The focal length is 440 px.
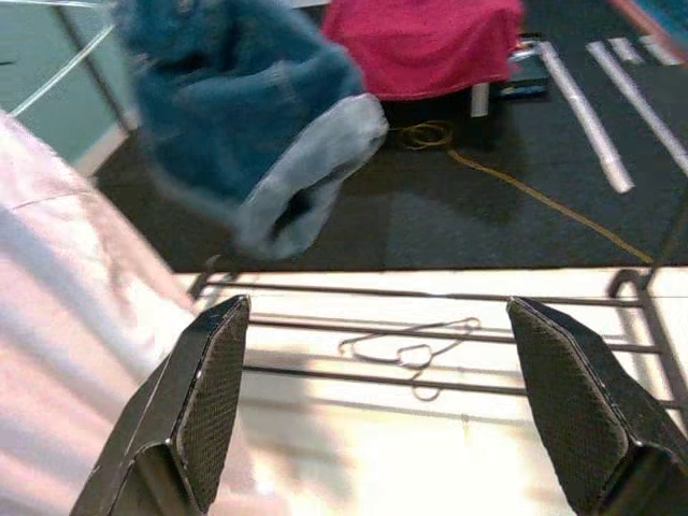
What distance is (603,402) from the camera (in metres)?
0.07

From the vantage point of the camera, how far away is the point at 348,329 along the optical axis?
3.336 feet

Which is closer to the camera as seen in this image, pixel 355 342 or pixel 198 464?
pixel 198 464

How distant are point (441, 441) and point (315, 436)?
0.24 m

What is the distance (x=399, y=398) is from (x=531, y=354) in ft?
2.73

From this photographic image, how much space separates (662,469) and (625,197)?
1.34 metres

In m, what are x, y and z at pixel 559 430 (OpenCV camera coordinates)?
(0.042, 0.034, 0.085)

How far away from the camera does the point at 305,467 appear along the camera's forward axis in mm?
815

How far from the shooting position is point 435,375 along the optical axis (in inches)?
35.66

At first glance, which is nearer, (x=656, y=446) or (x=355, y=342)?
(x=656, y=446)

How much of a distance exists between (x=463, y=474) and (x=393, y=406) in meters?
0.17

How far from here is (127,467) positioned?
0.07 m

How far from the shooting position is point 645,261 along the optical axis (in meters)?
1.02

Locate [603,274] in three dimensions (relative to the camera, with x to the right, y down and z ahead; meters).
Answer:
(0.593, 0.047, 1.006)

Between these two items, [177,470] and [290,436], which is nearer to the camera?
[177,470]

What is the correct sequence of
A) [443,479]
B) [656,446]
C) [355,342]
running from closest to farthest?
[656,446] → [443,479] → [355,342]

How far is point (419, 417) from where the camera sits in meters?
0.85

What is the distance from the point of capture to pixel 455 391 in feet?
2.87

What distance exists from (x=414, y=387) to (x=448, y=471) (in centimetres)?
16.6

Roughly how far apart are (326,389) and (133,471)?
886 mm

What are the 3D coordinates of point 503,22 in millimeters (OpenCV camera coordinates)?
(418, -613, 1157)

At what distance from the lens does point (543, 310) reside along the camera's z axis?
10.1 cm

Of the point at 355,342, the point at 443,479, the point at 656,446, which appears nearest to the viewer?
the point at 656,446
